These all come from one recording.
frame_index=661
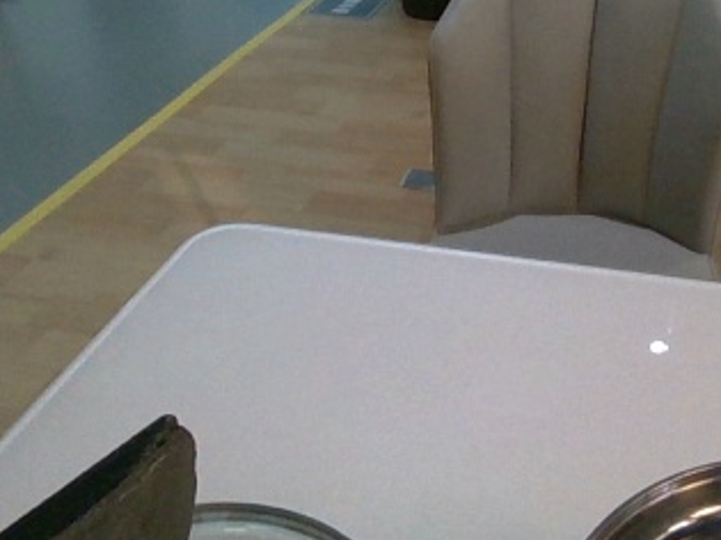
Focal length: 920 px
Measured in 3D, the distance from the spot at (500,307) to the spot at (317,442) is 211 mm.
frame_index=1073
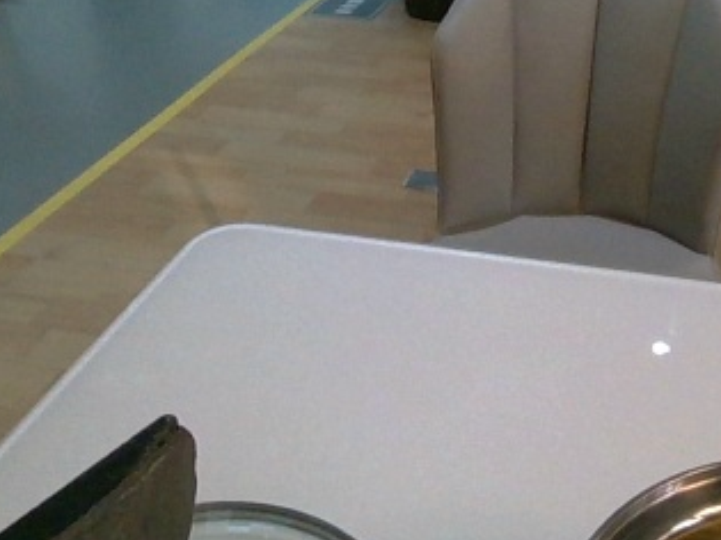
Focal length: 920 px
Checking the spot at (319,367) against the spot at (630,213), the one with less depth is the spot at (319,367).
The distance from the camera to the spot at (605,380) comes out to 676 mm.
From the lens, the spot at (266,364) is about 718 mm away.
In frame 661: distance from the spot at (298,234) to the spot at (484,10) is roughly 619 mm
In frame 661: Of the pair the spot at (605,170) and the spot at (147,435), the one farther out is the spot at (605,170).
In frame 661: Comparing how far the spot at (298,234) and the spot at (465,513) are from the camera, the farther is the spot at (298,234).
